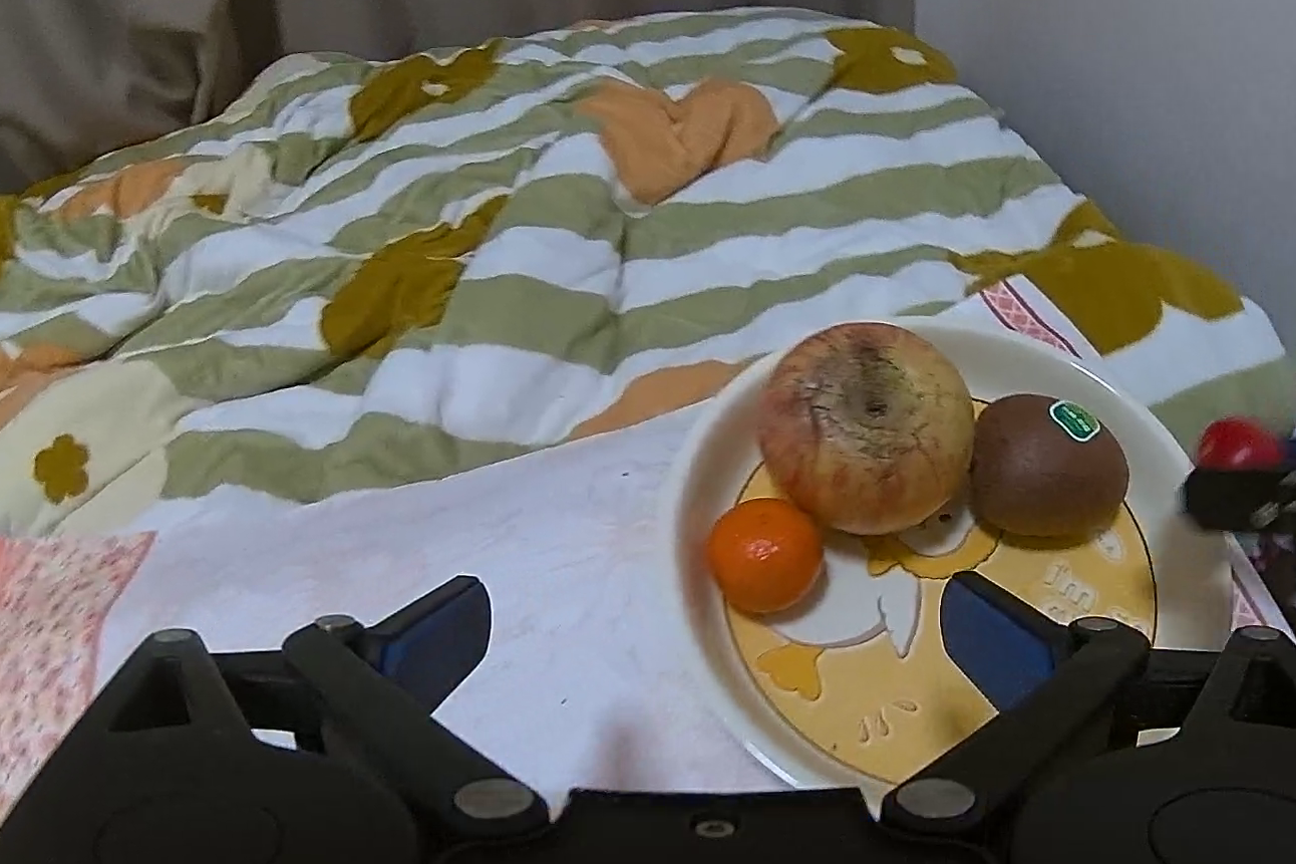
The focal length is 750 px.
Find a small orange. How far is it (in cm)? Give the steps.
Pixel: (766, 555)
Edge pixels: (735, 506), (797, 603)
Apparent size = sqrt((797 - 735)**2 + (603 - 506)**2) = 115 px
True size ~ 3.8 cm
Depth = focal length * true size / apparent size = 750 * 3.8 / 115 = 24.8 cm
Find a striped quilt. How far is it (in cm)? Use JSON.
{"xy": [516, 237], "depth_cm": 62.7}
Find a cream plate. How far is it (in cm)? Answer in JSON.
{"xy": [1187, 576], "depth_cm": 23.0}
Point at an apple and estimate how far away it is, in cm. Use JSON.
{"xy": [867, 427], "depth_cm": 22.9}
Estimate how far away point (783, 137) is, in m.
0.800
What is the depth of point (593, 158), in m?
0.703
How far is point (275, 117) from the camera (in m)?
0.881
